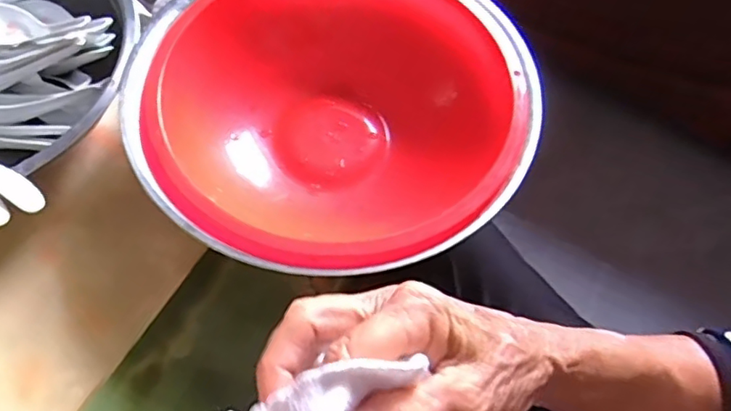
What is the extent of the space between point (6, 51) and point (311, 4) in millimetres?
229

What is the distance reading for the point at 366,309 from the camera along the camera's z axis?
0.264 meters

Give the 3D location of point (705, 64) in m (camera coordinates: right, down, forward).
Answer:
(0.514, -0.218, 0.922)

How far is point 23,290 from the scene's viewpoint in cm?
38.1

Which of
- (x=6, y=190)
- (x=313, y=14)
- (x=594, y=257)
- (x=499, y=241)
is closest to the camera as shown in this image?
(x=6, y=190)

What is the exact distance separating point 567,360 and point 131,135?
288 mm

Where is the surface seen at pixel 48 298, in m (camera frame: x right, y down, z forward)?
(-0.218, 0.064, 0.382)

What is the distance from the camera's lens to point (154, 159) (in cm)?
35.8

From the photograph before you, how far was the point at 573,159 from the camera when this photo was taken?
104.3cm

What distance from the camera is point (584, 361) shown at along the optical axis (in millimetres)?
284

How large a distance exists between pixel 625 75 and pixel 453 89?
678mm

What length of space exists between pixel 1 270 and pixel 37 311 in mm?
41

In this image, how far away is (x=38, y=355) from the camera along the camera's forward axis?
0.367m

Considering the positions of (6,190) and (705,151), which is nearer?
(6,190)

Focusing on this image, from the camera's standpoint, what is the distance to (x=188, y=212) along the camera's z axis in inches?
13.50

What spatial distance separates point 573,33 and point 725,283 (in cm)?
48.0

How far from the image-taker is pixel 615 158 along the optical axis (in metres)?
1.054

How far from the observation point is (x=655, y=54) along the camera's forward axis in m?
0.938

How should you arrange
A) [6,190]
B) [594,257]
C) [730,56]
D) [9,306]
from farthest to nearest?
[594,257] → [730,56] → [9,306] → [6,190]

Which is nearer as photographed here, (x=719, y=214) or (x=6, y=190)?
(x=6, y=190)

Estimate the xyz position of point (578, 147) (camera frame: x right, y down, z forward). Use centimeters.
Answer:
(36.9, -10.4, 104.9)

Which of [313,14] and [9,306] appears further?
[313,14]

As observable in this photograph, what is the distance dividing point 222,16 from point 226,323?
0.223m
